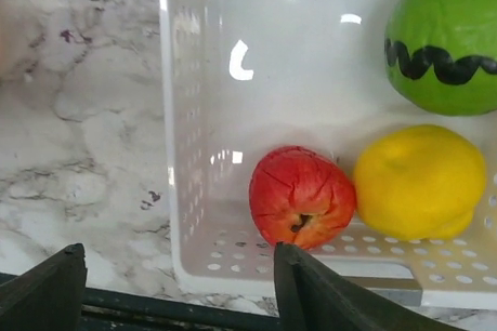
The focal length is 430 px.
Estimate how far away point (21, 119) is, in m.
0.337
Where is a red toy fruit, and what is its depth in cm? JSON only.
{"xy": [301, 197], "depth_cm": 25.0}
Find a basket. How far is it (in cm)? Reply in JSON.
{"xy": [273, 23], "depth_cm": 28.1}
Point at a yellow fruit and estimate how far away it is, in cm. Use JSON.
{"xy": [419, 177], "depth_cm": 23.8}
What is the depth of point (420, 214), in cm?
23.9
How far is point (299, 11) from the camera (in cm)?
27.6
